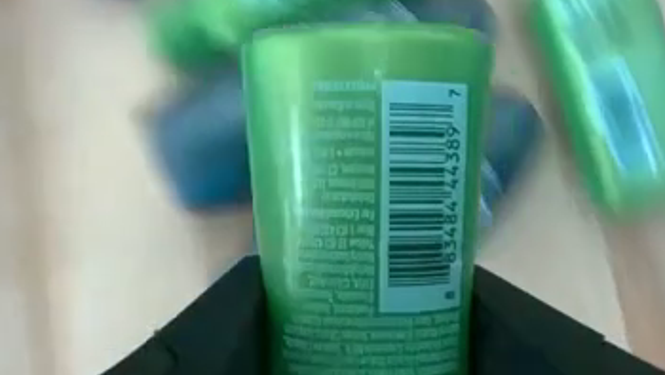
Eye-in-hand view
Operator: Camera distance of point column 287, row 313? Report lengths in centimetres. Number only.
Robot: 8.4
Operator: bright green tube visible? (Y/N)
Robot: Y
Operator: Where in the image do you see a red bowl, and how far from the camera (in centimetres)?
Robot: red bowl not found
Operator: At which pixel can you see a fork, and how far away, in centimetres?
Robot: no fork in this image
